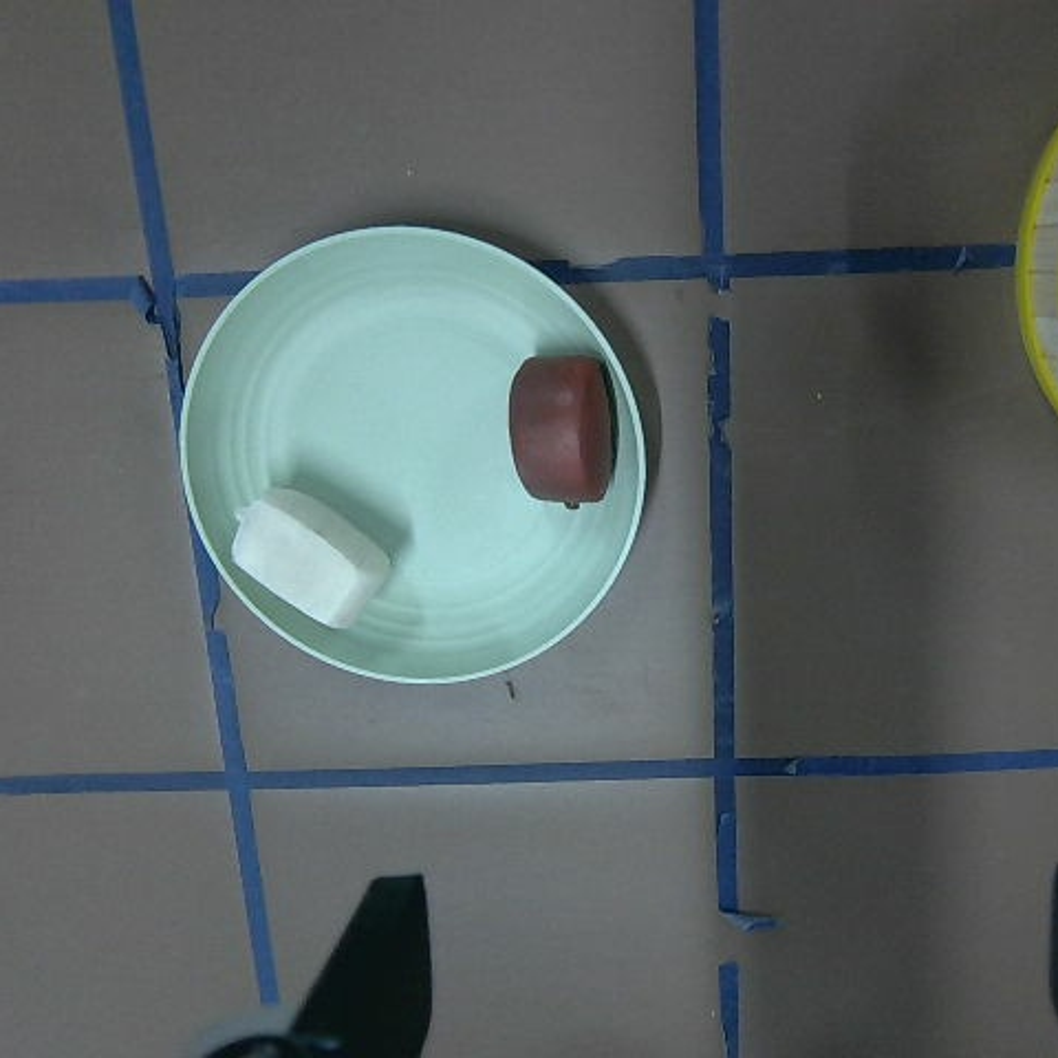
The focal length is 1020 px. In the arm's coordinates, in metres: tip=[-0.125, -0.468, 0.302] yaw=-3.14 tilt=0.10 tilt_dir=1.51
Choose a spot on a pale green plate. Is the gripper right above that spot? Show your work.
Pale green plate: at (351, 380)
Going straight down, the gripper lands at: (689, 510)
Offset right in the picture ≈ -0.147 m
Offset up in the picture ≈ 0.063 m
Picture right, in the arm's axes = (cos(yaw), sin(yaw)) = (cos(-3.14), sin(-3.14)) = (-1.000, -0.002)
Picture up, in the arm's axes = (-sin(yaw), cos(yaw)) = (0.002, -1.000)
Move = offset right · picture right + offset up · picture up = -0.147 · (-1.000, -0.002) + 0.063 · (0.002, -1.000) = (0.147, -0.063) m
Goal = tip + move = (-0.125, -0.468) + (0.147, -0.063) = (0.022, -0.531) m
Length of the move = √(0.147² + (-0.063)²) = 0.160 m
Lined up (within 0.02 m)? 0.160 ≥ 0.02, so no
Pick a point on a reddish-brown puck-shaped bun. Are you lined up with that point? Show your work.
Reddish-brown puck-shaped bun: at (563, 417)
Going straight down, the gripper lands at: (689, 510)
Offset right in the picture ≈ -0.051 m
Offset up in the picture ≈ 0.049 m
Picture right, in the arm's axes = (cos(yaw), sin(yaw)) = (cos(-3.14), sin(-3.14)) = (-1.000, -0.002)
Picture up, in the arm's axes = (-sin(yaw), cos(yaw)) = (0.002, -1.000)
Move = offset right · picture right + offset up · picture up = -0.051 · (-1.000, -0.002) + 0.049 · (0.002, -1.000) = (0.051, -0.049) m
Goal = tip + move = (-0.125, -0.468) + (0.051, -0.049) = (-0.074, -0.517) m
Length of the move = √(0.051² + (-0.049)²) = 0.071 m
Lined up (within 0.02 m)? 0.071 ≥ 0.02, so no
